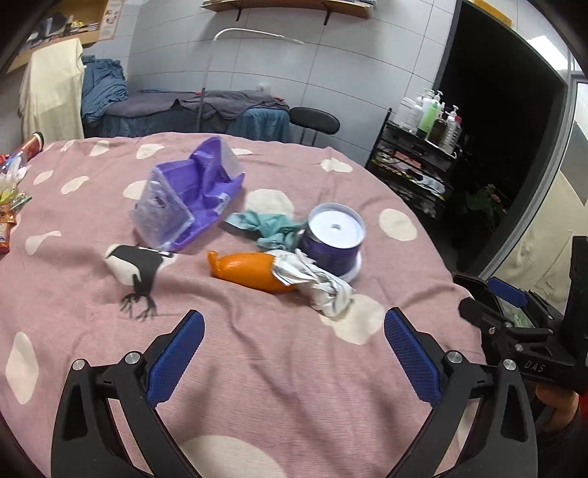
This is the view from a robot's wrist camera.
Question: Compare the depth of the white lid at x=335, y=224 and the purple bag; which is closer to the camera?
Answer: the purple bag

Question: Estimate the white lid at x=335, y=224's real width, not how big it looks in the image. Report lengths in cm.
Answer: around 6.4 centimeters

